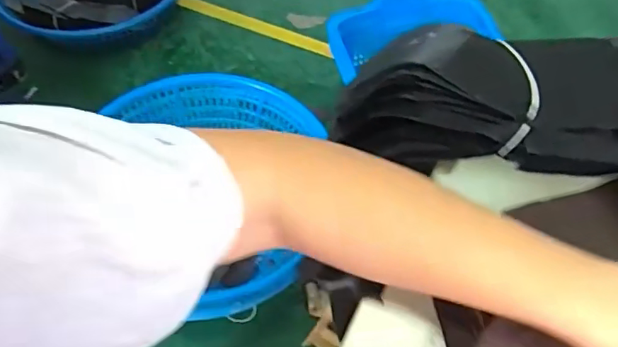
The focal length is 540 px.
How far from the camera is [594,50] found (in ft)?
1.230

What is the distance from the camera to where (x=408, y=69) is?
0.390 metres

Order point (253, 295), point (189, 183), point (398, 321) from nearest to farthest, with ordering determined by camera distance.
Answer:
point (189, 183)
point (398, 321)
point (253, 295)

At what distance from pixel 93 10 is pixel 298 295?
971 millimetres

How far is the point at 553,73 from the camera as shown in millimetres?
375

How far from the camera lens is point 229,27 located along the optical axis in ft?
5.312

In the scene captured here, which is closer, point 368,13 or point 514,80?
point 514,80

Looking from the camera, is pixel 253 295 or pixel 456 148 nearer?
pixel 456 148

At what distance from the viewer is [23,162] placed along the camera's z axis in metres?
0.215

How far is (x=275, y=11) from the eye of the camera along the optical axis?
5.747ft

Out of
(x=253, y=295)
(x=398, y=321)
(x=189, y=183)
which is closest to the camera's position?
(x=189, y=183)

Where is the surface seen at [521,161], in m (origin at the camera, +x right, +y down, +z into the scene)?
(0.157, -0.009, 0.384)

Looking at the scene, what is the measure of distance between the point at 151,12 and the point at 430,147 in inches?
50.54

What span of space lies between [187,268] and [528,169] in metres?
0.269

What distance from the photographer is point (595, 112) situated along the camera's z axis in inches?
13.70

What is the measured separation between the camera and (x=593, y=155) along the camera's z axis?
0.359 meters

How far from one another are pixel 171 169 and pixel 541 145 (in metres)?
0.250

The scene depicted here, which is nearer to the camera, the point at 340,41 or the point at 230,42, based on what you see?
the point at 340,41

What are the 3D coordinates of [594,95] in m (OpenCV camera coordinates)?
(0.196, -0.054, 0.353)

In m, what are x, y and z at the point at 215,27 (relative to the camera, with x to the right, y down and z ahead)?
(-0.272, -0.430, 1.612)

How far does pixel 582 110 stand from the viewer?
13.86 inches

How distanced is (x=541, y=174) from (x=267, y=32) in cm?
133.9

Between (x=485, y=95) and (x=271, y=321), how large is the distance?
0.849 meters
